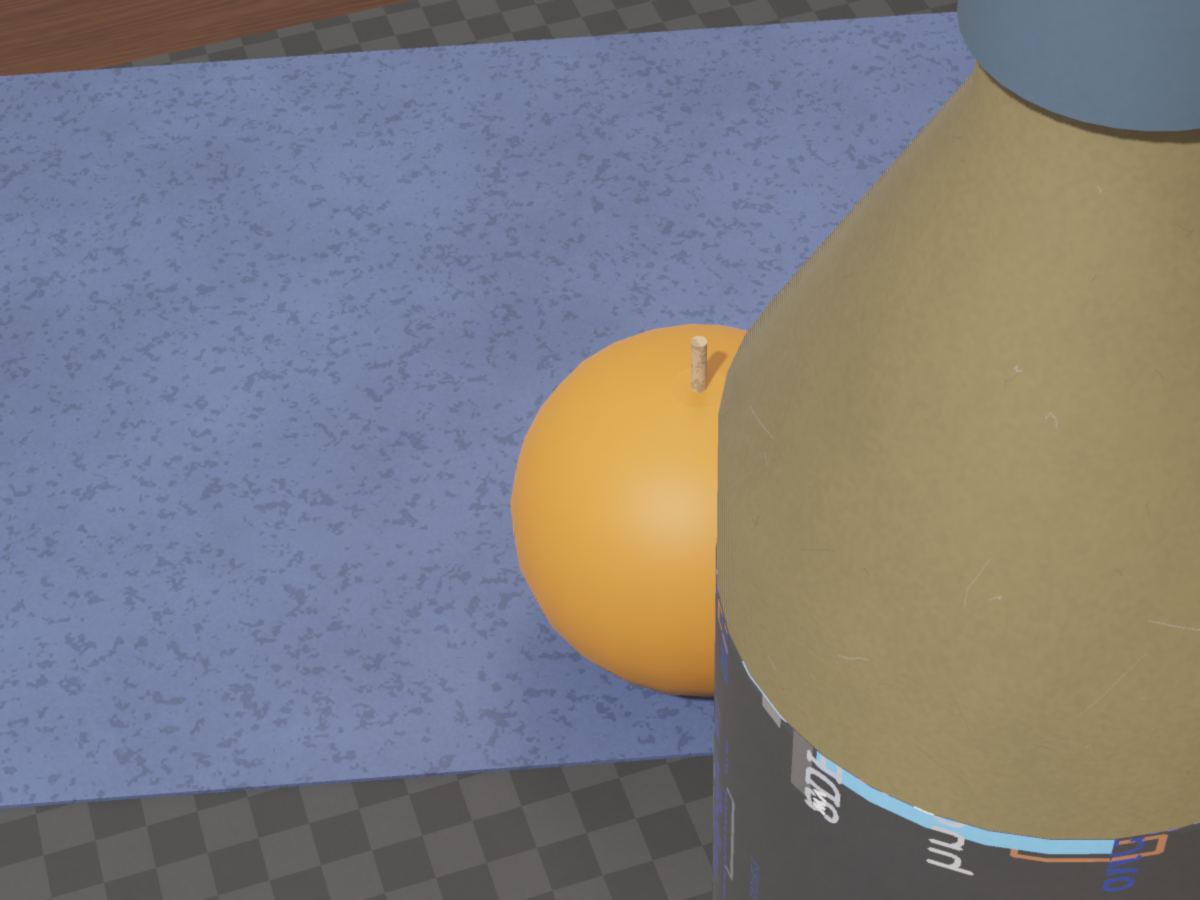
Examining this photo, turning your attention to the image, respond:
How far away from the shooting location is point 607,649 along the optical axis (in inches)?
14.01

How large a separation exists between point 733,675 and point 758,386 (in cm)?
3.5

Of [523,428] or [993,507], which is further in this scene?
[523,428]

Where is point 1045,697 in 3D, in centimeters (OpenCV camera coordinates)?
(4.0, 2.2, 19.9)

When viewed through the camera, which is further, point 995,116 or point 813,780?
point 813,780

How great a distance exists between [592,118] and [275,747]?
0.18 meters

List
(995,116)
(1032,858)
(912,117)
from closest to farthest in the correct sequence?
(995,116) → (1032,858) → (912,117)

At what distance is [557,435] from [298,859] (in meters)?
0.08

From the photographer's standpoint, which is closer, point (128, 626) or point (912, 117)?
point (128, 626)

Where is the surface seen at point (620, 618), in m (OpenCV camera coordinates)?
(0.003, 0.027, 0.349)

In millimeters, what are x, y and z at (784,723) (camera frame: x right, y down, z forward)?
(19, 28, 225)

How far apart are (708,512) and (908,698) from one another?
136 millimetres

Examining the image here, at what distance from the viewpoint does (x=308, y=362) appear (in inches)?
17.35

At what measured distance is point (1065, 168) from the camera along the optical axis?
0.18 m

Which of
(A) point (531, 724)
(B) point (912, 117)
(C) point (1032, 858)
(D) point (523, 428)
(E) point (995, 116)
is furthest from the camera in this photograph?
(B) point (912, 117)

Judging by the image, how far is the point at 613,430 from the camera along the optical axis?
34.9 cm

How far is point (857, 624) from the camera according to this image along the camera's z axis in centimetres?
20.5

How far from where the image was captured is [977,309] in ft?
0.63

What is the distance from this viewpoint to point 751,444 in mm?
216

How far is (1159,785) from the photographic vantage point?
20.9 centimetres

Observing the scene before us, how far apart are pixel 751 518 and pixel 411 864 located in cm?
16.5

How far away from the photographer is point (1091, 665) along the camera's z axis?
19.8 cm
